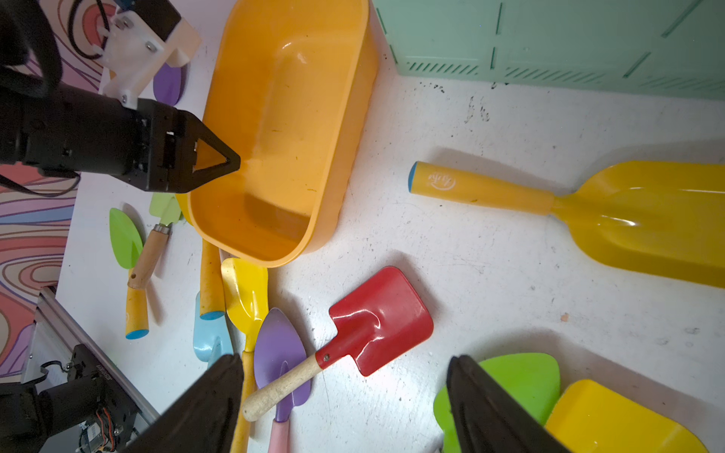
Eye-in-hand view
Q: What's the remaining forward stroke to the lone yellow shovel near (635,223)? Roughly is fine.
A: 94 millimeters
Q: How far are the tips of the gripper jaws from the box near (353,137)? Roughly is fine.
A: 193 millimeters
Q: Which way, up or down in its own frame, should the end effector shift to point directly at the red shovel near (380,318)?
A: down
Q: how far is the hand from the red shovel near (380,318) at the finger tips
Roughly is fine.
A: 145 millimeters
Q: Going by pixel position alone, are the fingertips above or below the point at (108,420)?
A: above
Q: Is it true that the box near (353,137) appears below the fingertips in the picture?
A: no
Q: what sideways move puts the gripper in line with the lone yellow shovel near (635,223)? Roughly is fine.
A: 192 millimeters right
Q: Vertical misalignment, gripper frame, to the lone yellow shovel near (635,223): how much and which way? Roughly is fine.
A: 13 millimeters up
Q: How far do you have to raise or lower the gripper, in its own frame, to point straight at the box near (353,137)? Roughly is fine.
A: 50 millimeters up
